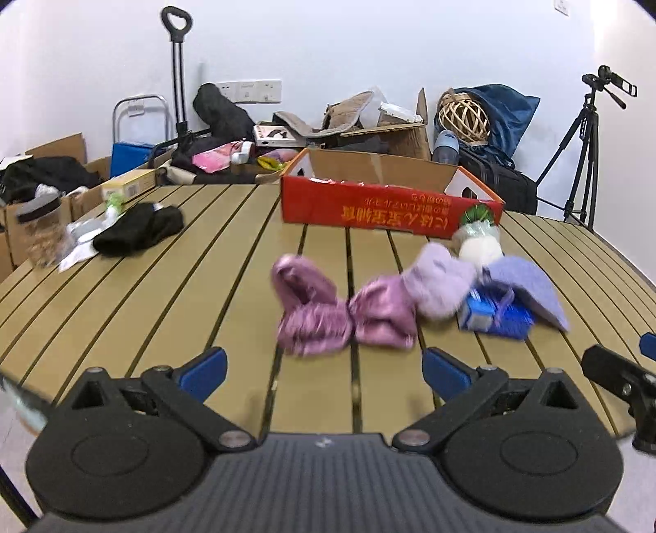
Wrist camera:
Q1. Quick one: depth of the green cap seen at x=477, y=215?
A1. 15.8 inches

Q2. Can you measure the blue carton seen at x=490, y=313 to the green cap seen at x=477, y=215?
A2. 8.2 inches

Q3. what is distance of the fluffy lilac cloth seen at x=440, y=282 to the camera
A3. 9.6 inches

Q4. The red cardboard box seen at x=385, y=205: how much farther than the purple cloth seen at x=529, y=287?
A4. 6.4 inches

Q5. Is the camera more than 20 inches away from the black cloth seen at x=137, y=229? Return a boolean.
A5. false

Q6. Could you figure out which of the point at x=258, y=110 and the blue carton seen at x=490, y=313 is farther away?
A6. the point at x=258, y=110

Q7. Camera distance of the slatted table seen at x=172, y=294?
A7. 11.4 inches

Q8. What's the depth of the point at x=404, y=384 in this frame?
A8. 8.5 inches

